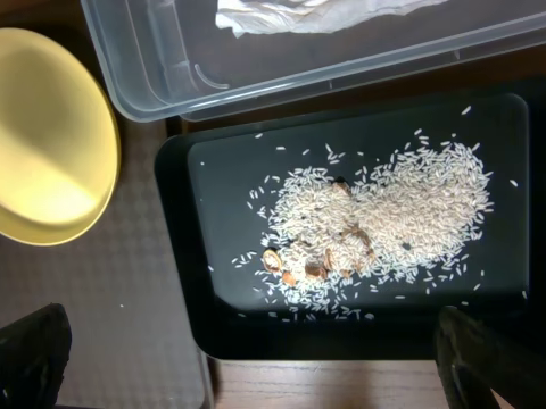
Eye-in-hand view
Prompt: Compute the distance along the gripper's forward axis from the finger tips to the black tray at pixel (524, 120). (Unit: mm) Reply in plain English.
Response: Along the gripper's pointing direction, the black tray at pixel (524, 120) lies ahead of the fingertips by 177 mm.

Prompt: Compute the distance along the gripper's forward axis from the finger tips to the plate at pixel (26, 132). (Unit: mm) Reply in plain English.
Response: Along the gripper's pointing direction, the plate at pixel (26, 132) lies ahead of the fingertips by 257 mm.

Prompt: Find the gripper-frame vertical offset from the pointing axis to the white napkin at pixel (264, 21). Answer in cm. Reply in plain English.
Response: For the arm to point straight at the white napkin at pixel (264, 21), its up/down shift in gripper coordinates is 8.0 cm up.

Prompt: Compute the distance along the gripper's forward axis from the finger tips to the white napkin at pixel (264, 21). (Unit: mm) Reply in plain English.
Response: Along the gripper's pointing direction, the white napkin at pixel (264, 21) lies ahead of the fingertips by 202 mm.

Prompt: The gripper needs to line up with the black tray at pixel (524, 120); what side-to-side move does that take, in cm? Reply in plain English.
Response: Taken left-right from the claw, the black tray at pixel (524, 120) is located 18.6 cm right.

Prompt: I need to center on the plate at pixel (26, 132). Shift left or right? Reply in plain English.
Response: With the gripper as reference, the plate at pixel (26, 132) sits to the left.

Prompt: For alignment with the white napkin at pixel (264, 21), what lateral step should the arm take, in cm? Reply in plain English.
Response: The TCP must translate sideways to align with the white napkin at pixel (264, 21), by 1.0 cm right.

